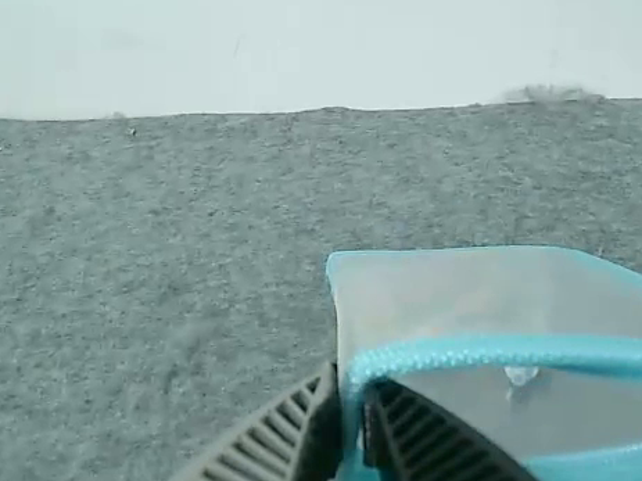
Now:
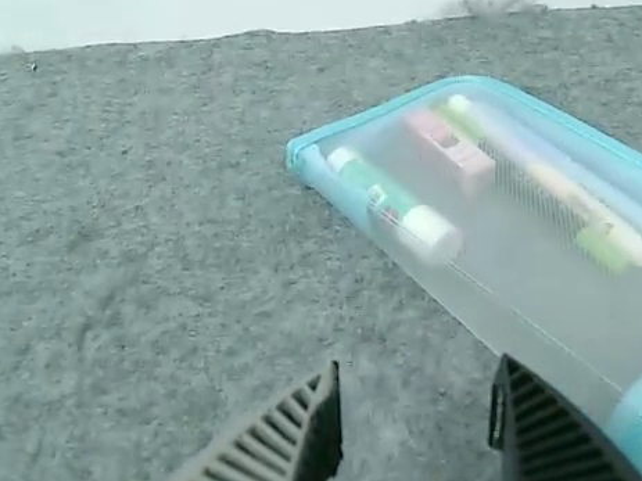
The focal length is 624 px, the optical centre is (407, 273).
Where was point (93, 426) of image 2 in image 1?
[176, 466]
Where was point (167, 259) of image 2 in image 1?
[245, 316]
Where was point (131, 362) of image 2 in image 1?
[211, 409]
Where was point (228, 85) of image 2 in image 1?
[305, 157]
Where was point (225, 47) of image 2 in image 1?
[303, 121]
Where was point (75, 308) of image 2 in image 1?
[163, 356]
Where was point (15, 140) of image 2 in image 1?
[115, 198]
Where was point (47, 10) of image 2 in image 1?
[149, 82]
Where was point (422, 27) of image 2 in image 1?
[485, 110]
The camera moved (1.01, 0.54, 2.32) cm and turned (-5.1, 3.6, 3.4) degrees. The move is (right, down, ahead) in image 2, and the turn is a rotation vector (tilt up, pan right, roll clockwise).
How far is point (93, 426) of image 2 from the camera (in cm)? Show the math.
Same point in image 1: (176, 466)
Lens distortion: small
Corrected for the turn = (176, 466) rotated by (5.1, -3.6, -3.4) degrees = (147, 425)
Parallax in x = 147 - 93 = 54 px
Pixels from centre = 147 - 407 = -260 px
Depth = (focal length * move right - pixels from centre * move ahead) / parallax = (624 * 1.01 - (-260) * 2.32) / 54 = (630.24 - (-603.2)) / 54 = 1233.44 / 54 = 22.8 cm
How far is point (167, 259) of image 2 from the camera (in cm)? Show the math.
Same point in image 1: (245, 316)
Lens distortion: small
Corrected for the turn = (245, 316) rotated by (5.1, -3.6, -3.4) degrees = (204, 272)
Parallax in x = 204 - 167 = 37 px
Pixels from centre = 204 - 407 = -203 px
Depth = (focal length * move right - pixels from centre * move ahead) / parallax = (624 * 1.01 - (-203) * 2.32) / 37 = (630.24 - (-470.96)) / 37 = 1101.2 / 37 = 29.8 cm
